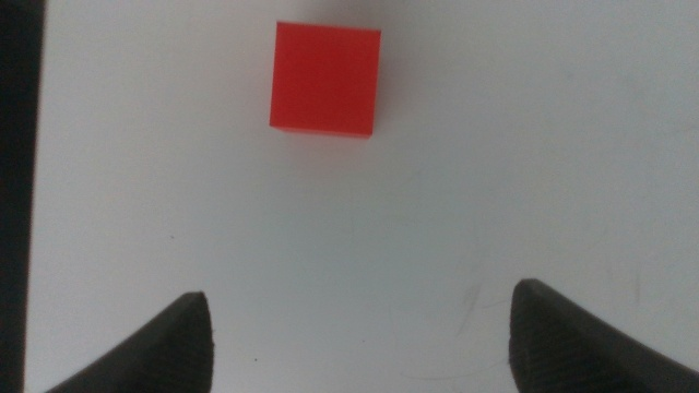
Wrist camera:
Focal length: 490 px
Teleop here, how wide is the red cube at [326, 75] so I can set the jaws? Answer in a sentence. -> I'd estimate 4.8 cm.
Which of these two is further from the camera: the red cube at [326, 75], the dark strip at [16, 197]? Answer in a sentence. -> The dark strip lies farther out.
